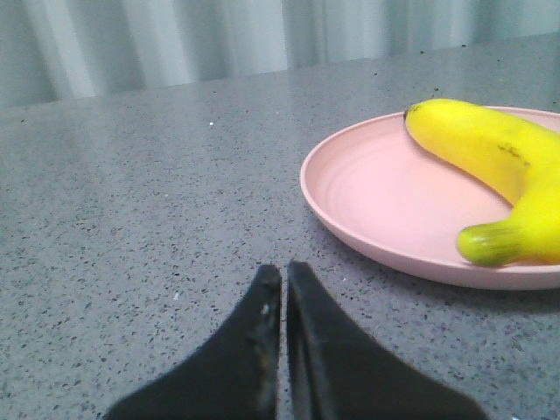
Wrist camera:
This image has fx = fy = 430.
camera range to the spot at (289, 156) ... 38 cm.
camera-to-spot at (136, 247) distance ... 27 cm.
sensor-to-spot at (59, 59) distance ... 64 cm.
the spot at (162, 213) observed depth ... 31 cm.
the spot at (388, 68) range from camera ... 61 cm.
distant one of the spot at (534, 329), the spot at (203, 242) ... The spot at (203, 242).
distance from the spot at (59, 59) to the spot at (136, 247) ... 49 cm.
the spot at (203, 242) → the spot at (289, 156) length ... 14 cm.
